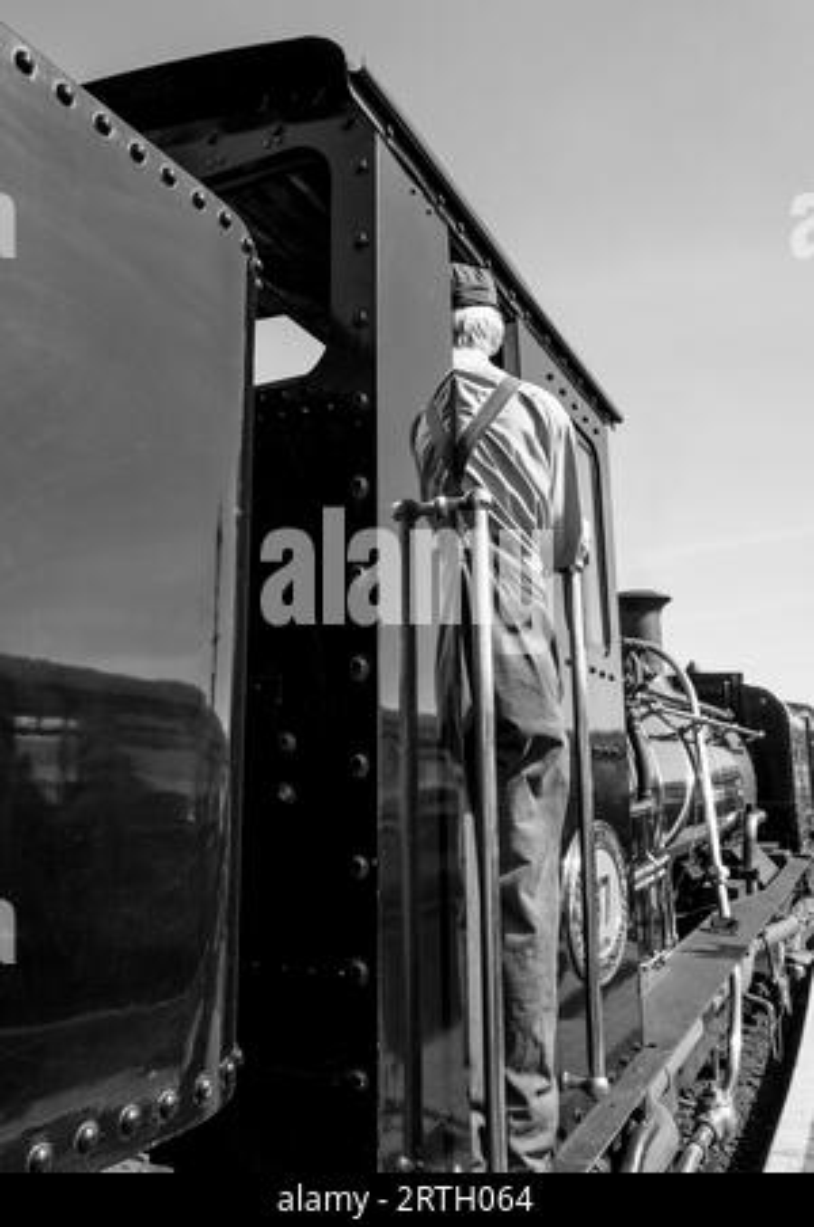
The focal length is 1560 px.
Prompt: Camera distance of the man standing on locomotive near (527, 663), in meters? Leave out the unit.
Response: 2.949

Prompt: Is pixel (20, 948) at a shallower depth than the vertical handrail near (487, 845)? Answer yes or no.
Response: yes

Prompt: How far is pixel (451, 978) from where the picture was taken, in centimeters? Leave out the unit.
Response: 282.6

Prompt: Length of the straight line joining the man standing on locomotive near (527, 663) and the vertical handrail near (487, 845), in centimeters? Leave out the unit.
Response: 49.2

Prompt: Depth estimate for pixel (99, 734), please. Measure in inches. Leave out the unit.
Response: 82.0

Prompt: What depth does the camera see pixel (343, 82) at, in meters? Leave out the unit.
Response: 2.836

